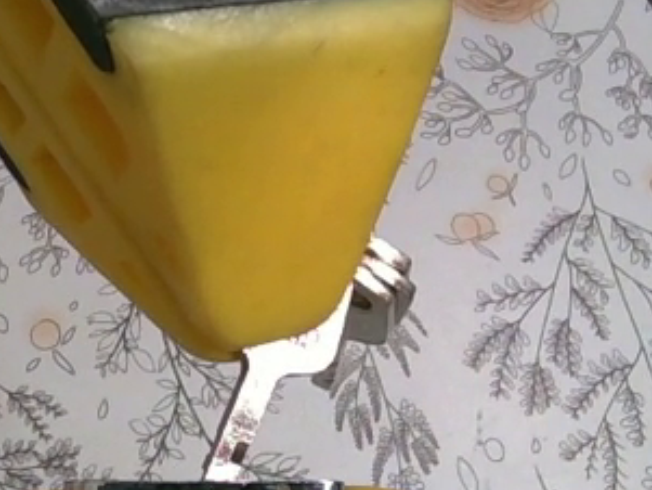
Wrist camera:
Report the depth value at the silver padlock @ <377, 293>.
A. 43.3 centimetres
B. 89.6 centimetres
C. 20.9 centimetres
D. 10.1 centimetres
D.
does the point at <397, 135> sit further than 11 centimetres away from the lens
A. Yes
B. No
B.
Given the point at <559, 447> and the point at <284, 113>, return the one closer to the camera.
A. the point at <559, 447>
B. the point at <284, 113>
B.
Tell me the distance from the viewpoint to the point at <111, 142>.
A. 3.0 centimetres
B. 4.9 centimetres
C. 8.0 centimetres
C.
Would the point at <475, 118> be farther from the viewpoint than the point at <360, 72>?
A. Yes
B. No
A.
From this vantage point, how far off is the point at <219, 289>?
A. 8.3 centimetres
B. 5.0 centimetres
C. 14.0 centimetres
A.
